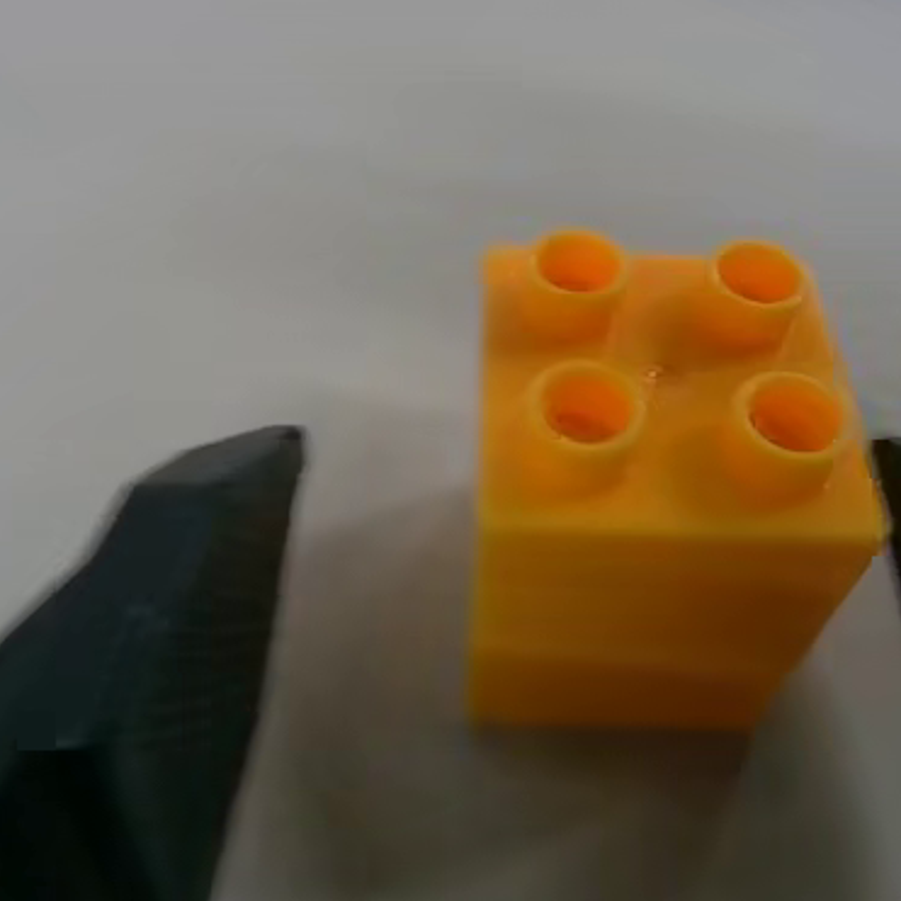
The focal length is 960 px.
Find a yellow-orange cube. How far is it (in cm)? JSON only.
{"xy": [669, 489], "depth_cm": 7.9}
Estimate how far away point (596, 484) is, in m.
0.078
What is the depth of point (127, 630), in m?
0.064
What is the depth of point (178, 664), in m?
0.066
